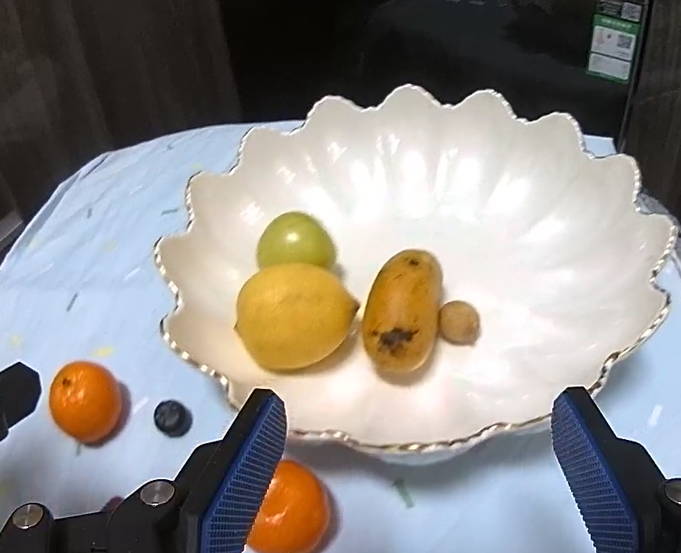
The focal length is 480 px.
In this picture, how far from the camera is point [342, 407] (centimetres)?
roughly 23.9 cm
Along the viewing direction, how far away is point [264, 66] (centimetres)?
roughly 67.9 cm
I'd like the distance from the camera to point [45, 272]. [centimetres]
roughly 35.8 cm
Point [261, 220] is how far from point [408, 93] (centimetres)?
roughly 14.6 cm
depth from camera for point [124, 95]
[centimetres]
roughly 63.1 cm
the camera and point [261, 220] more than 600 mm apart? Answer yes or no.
no
